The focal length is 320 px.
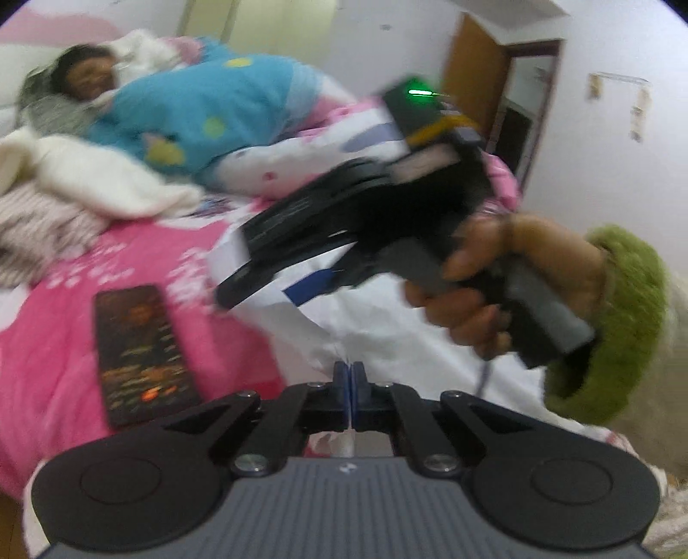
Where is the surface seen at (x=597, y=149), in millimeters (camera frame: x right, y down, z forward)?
(1665, -970, 1483)

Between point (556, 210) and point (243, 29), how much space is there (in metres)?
2.63

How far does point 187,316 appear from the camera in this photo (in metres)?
0.28

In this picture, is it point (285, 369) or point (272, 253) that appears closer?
point (272, 253)

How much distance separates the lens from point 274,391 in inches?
9.56

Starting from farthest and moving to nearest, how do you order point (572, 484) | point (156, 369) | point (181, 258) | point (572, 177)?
point (572, 177) > point (181, 258) > point (156, 369) > point (572, 484)

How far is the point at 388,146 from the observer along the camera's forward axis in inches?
27.72

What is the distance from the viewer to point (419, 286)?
0.18 metres

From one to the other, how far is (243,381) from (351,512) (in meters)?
0.21

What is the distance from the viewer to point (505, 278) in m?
0.15

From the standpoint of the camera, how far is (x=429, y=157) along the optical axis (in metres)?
0.14

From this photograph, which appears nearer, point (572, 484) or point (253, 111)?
point (572, 484)

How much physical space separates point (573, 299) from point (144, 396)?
28.5 cm

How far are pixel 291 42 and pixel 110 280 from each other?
2.42 m

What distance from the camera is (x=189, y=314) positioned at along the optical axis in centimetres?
28.8

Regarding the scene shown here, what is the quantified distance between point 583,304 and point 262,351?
0.812 feet

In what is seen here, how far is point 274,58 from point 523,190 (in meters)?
2.33

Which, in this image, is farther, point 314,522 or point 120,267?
point 120,267

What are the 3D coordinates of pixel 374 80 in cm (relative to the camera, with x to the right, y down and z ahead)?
(25.3, -195.2, 244.2)

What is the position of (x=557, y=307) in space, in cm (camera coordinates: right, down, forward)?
(10.6, 0.6, 13.8)

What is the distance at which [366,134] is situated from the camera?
66.9 cm

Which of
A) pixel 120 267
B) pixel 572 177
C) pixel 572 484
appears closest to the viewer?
pixel 572 484

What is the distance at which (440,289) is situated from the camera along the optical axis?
0.17 m
